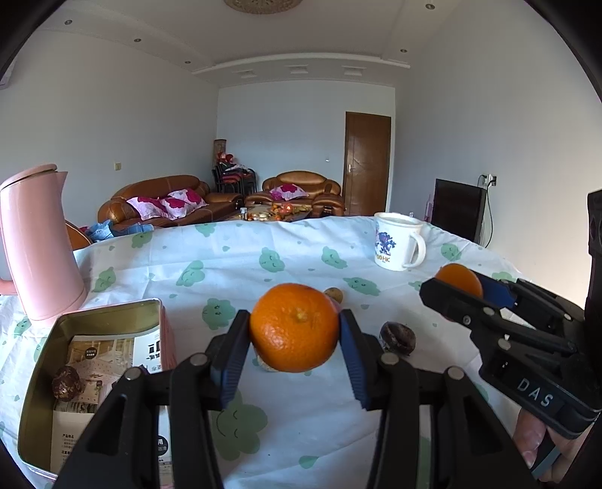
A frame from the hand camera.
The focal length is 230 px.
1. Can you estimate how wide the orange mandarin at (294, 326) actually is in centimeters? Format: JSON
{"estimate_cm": 4.2}
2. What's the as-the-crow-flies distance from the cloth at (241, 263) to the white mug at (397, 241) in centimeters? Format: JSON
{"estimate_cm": 28.5}
